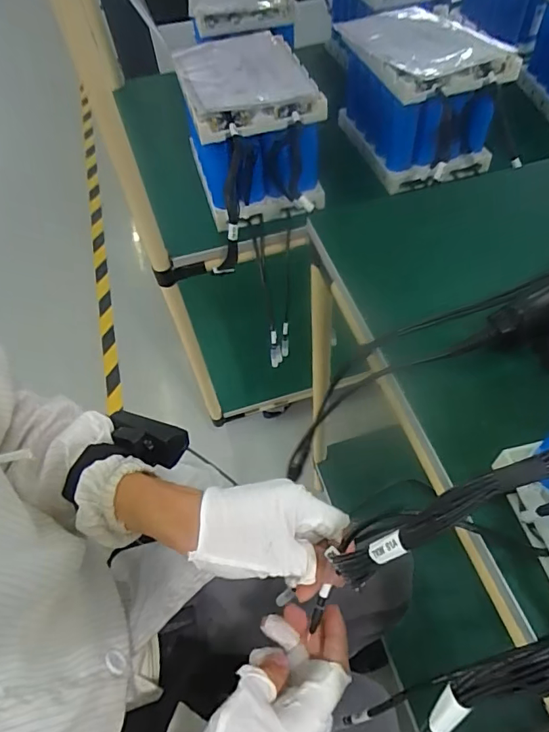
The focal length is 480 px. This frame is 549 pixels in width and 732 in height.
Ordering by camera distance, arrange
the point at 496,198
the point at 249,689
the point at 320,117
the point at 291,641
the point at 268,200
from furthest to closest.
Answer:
the point at 268,200 → the point at 320,117 → the point at 496,198 → the point at 291,641 → the point at 249,689

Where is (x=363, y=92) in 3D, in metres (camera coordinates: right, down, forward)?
(0.149, -0.457, 0.820)

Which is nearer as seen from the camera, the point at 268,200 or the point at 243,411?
the point at 268,200

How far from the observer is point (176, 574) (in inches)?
19.02

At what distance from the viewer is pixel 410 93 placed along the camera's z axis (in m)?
0.679

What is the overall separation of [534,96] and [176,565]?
981 mm

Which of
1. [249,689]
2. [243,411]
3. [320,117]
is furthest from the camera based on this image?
[243,411]

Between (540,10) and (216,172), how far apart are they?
0.698 m

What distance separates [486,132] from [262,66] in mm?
354

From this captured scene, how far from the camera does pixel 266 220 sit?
0.779 metres

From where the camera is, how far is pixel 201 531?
32.2 cm

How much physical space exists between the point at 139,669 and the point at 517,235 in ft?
2.185

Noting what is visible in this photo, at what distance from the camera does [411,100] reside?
0.684 metres

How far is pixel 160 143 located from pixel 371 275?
2.514 feet

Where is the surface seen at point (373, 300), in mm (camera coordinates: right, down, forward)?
(159, -105, 774)

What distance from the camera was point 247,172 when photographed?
0.709m

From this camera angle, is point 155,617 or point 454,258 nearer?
point 155,617

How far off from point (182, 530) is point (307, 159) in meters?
0.672

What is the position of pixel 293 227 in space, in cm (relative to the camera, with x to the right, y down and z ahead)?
(3.0, -21.6, 76.5)

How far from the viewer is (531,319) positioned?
0.388 metres

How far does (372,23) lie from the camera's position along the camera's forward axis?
0.789 m

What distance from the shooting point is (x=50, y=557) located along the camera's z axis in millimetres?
336
